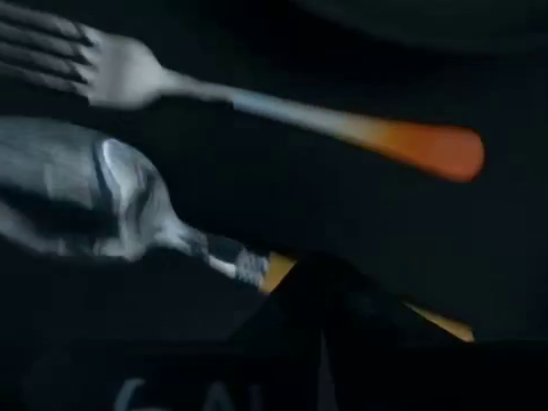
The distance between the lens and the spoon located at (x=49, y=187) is 12.2cm.
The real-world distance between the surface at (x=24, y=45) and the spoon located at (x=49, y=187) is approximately 4.5cm.
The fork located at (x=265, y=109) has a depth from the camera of 13.2cm.
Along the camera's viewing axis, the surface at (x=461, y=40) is 13.6cm out.
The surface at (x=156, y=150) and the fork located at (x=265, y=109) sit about 4.0cm from each other.
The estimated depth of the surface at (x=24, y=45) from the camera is 11.9cm.
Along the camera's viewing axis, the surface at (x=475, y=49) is 13.7cm out.
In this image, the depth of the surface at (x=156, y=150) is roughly 12.8cm.
